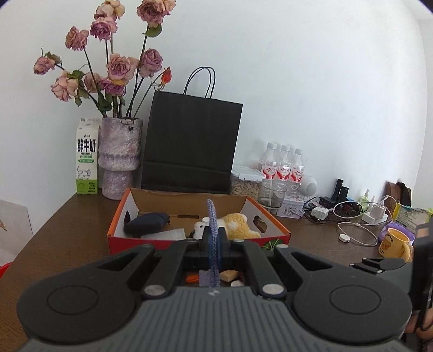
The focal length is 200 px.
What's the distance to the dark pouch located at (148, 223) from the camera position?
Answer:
~35.4 centimeters
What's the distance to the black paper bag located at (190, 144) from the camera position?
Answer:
~55.0 centimeters
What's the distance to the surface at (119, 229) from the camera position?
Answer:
~32.6 centimeters
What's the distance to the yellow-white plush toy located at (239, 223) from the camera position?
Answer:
~39.8 centimeters
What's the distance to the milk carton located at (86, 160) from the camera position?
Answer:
~51.4 centimeters
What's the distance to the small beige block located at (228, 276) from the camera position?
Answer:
~31.9 centimeters
